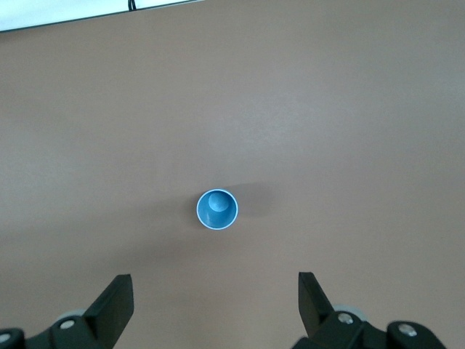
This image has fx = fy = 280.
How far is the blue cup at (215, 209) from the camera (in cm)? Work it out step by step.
Real span ≈ 8.7 cm
Edges: (197, 209), (237, 209)
Span in the image = 237 − 197 = 40 px
Depth = focal length × real span / span in the image = 280 × 8.7 / 40 = 60.9 cm
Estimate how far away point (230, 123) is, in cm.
62.4
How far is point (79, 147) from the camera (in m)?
0.628
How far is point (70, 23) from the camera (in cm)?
61.3
